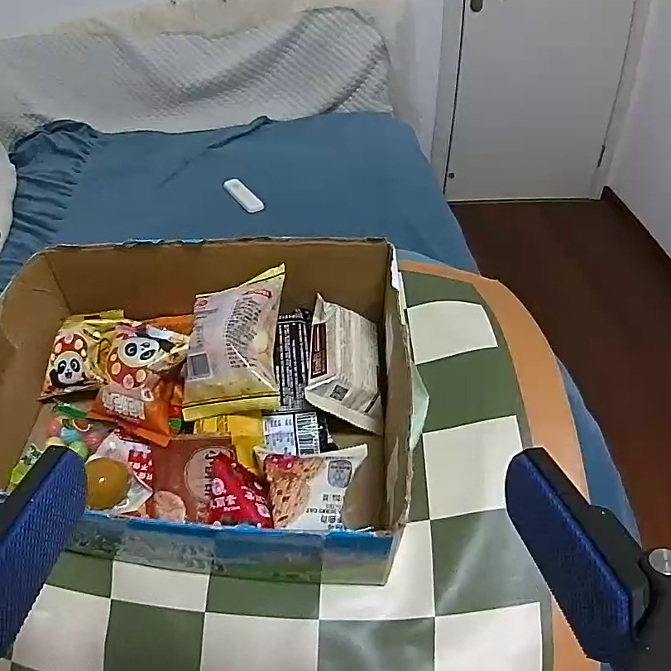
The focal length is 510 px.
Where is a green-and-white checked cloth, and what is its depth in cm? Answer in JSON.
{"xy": [266, 670], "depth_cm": 28.3}
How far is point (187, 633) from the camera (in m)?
0.306
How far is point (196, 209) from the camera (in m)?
1.341
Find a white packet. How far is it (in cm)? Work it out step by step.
Location: (344, 364)
Edges: (310, 360), (379, 368)
Span in the image = sqrt((379 - 310)^2 + (368 - 360)^2) = 69 px
Actual span: about 5.6 cm
Depth = focal length * actual span / span in the image = 510 * 5.6 / 69 = 41.4 cm
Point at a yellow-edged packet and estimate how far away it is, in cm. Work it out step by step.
Location: (237, 356)
Edges: (189, 337), (274, 343)
Span in the image = sqrt((274 - 189)^2 + (343 - 337)^2) = 85 px
Actual span: about 6.8 cm
Depth = focal length * actual span / span in the image = 510 * 6.8 / 85 = 40.8 cm
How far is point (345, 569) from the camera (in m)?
0.287
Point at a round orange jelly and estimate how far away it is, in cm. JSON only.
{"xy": [104, 481], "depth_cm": 35.9}
